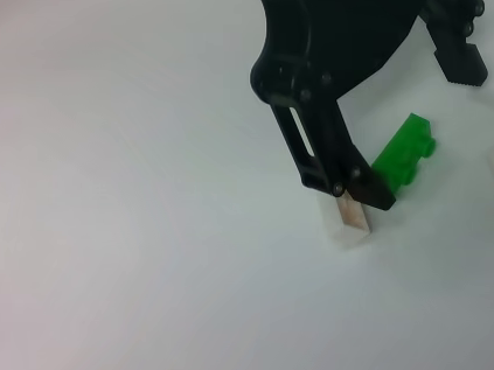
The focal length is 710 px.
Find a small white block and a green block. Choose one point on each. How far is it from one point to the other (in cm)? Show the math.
Small white block: pixel (347, 224), depth ≈ 29.4 cm
Green block: pixel (406, 153), depth ≈ 29.1 cm
Gap across the image ≈ 3.8 cm
Depth gap = 29.4 - 29.1 = 0.3 cm
Distance = √(gap across the image² + depth gap²) = √(3.8² + 0.3²) = 3.8 cm
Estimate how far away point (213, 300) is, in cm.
29.1
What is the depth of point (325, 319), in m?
0.275
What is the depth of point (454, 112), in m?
0.315
